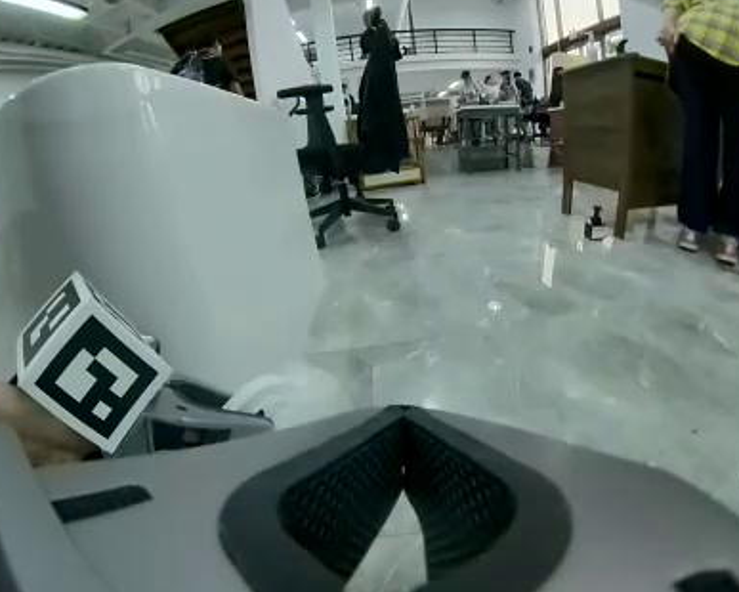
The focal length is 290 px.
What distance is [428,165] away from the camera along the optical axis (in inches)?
130.37

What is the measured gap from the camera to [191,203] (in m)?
0.333

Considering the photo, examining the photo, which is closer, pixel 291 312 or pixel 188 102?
pixel 188 102

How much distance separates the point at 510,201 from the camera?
164.3 cm

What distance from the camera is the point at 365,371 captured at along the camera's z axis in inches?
23.55

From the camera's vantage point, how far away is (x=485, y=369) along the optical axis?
53.4cm

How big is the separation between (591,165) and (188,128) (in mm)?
1432

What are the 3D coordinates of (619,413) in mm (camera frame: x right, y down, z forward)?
(409, 209, 365)

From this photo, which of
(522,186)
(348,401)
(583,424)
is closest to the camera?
(583,424)

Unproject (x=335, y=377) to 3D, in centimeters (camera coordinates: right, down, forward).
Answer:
(-7.3, 17.0, 59.8)

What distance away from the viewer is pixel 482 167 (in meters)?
3.053

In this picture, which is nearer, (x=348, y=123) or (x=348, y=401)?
(x=348, y=401)

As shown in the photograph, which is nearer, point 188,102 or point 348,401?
point 188,102

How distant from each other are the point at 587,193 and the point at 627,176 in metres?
0.996

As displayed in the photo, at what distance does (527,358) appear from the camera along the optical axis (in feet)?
1.744

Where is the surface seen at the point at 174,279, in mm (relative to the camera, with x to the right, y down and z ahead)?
(-223, -15, 301)

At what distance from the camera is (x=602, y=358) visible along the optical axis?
47.5 centimetres

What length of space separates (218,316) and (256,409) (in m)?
0.176

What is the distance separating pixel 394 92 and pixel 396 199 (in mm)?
1063

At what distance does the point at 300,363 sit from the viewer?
650 mm

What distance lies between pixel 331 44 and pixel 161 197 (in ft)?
11.201

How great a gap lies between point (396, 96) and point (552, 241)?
0.913 metres

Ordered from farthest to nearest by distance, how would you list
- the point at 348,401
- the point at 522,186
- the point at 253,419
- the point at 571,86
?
the point at 522,186 > the point at 571,86 > the point at 348,401 > the point at 253,419
